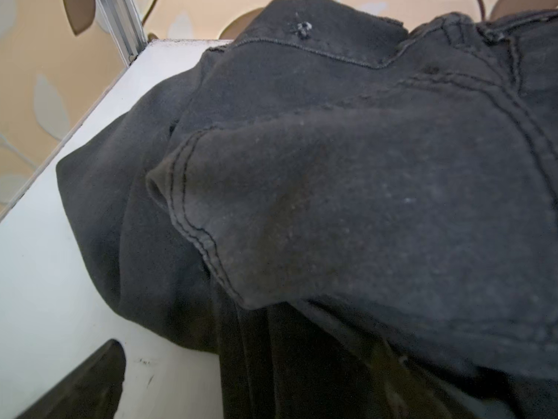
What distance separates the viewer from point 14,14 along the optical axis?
0.759 feet

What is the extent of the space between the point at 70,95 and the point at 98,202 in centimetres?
26.2

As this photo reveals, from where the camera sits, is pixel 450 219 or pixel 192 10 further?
pixel 192 10

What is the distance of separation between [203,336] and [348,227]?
0.339 feet

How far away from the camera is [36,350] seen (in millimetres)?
131

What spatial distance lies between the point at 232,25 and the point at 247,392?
1.411ft

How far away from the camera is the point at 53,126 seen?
0.282m

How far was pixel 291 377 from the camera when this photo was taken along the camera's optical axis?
0.351 ft

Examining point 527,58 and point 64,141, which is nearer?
point 527,58

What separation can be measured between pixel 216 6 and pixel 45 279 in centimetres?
38.7

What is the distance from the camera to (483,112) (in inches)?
3.60

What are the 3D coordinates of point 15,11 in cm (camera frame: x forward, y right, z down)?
(23.1, -28.1, -19.7)

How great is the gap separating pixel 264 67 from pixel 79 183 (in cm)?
14.9

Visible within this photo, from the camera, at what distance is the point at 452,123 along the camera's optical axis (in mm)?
90

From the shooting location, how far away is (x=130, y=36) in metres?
0.382

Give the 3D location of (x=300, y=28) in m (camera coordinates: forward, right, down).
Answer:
(0.141, 0.011, -0.094)

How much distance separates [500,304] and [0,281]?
0.271m

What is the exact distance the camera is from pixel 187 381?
12.9cm

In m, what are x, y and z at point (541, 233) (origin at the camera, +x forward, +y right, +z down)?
(0.079, 0.072, 0.006)

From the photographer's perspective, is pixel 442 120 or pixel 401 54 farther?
pixel 401 54

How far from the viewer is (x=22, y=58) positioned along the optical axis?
24.1cm

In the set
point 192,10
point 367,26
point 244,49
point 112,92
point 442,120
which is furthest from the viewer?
point 192,10

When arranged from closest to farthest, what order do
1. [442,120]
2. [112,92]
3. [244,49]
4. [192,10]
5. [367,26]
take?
[442,120]
[244,49]
[367,26]
[112,92]
[192,10]
